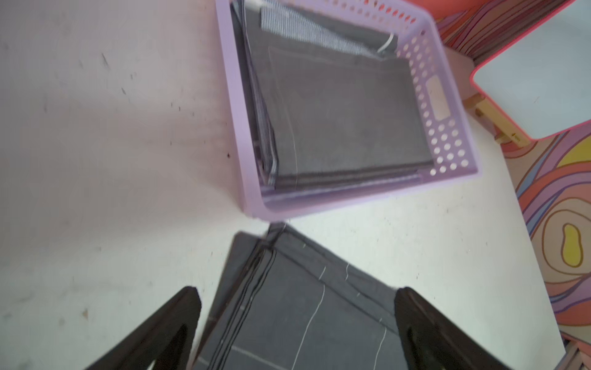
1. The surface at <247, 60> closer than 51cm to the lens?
Yes.
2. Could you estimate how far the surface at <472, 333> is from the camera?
Roughly 32.8cm from the viewpoint.
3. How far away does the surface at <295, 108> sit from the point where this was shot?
The surface at <295, 108> sits about 21.3cm away.
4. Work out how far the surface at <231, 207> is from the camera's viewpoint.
Around 21.1cm.
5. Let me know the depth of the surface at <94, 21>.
Its depth is about 19.3cm.
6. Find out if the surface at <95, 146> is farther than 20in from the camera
No.
